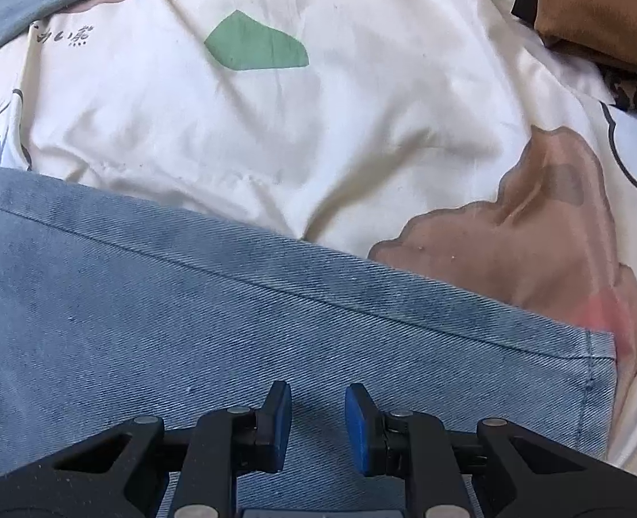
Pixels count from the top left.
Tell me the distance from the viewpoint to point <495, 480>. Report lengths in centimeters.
about 7.1 centimetres
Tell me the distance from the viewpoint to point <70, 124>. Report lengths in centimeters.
about 23.4 centimetres
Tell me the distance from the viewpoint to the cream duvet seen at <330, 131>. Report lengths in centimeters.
about 20.7 centimetres
